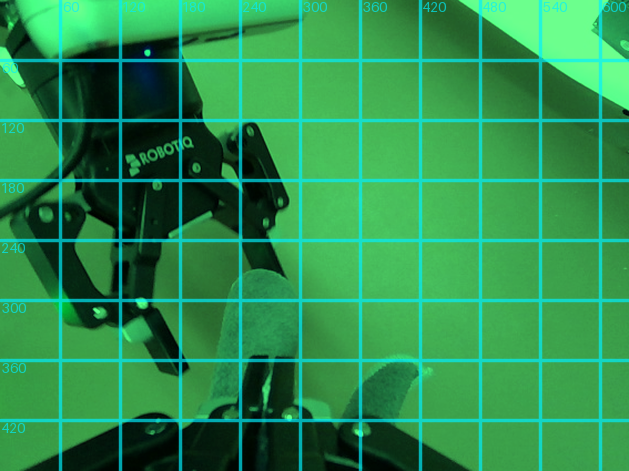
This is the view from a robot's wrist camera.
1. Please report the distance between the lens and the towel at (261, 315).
17.4 centimeters
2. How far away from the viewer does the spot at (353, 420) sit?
11.5 centimeters
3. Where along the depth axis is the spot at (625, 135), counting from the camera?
56.6 centimeters
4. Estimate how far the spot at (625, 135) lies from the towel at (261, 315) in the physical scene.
60.3 centimeters
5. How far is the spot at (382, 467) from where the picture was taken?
9.9 centimeters
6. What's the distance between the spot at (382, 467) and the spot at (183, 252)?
56.1 centimeters
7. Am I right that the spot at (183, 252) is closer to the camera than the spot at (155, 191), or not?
No
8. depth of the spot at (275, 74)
67.1 centimeters
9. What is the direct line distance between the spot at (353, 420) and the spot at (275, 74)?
63.8 centimeters
